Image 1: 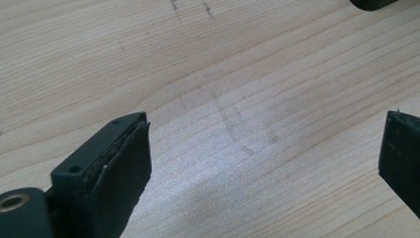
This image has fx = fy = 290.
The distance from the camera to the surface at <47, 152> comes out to 6.7 in.
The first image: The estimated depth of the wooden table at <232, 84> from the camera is 6.9 in.
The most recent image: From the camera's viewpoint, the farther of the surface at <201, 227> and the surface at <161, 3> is the surface at <161, 3>.
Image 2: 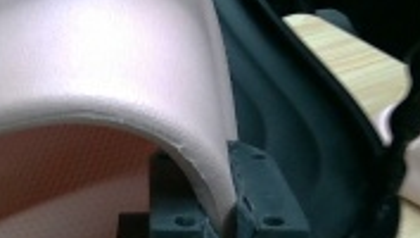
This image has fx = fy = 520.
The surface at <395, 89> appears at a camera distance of 21.1 in.
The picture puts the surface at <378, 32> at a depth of 78.9 in.
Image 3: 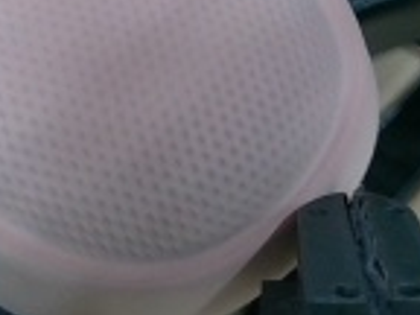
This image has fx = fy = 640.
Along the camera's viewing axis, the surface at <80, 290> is 4.1 in out.
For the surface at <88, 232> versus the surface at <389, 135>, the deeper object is the surface at <389, 135>.
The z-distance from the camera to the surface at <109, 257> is 4.2 in.
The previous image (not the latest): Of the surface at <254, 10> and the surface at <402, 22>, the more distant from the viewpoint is the surface at <402, 22>.
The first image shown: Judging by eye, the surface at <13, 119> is 7.1 in from the camera.
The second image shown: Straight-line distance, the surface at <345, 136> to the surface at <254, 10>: 3.3 in.
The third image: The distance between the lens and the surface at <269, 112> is 5.0 in.
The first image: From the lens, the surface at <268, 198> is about 5.9 in away.
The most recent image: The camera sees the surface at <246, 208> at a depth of 4.7 in.
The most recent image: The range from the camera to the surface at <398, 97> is 10.3 in.
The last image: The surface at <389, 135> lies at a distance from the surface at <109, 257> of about 6.5 in.
